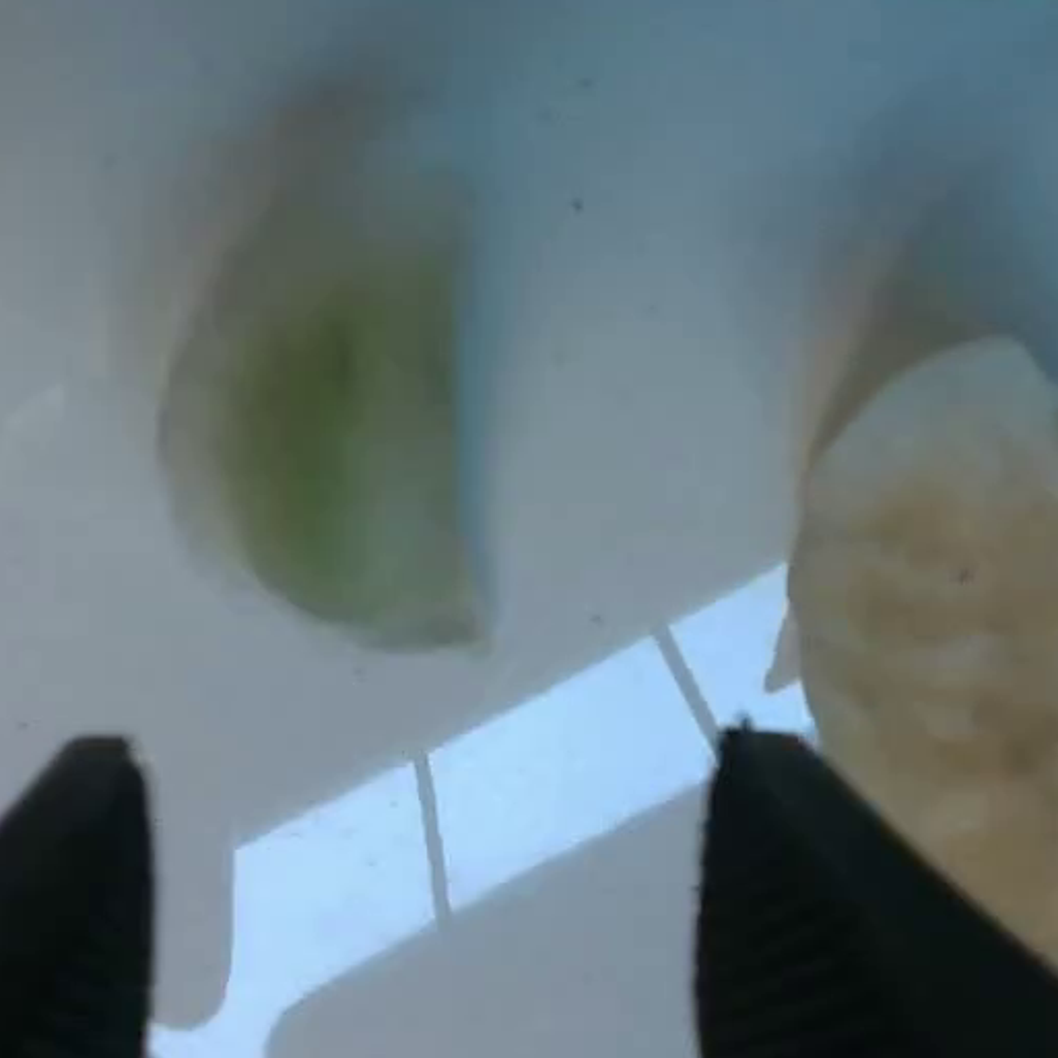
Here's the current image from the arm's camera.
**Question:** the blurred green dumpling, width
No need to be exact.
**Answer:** About 25 mm.

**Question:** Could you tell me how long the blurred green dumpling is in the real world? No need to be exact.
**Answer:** It's 36 mm long.

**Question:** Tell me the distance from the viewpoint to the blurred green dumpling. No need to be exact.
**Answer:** Estimated at 155 mm.

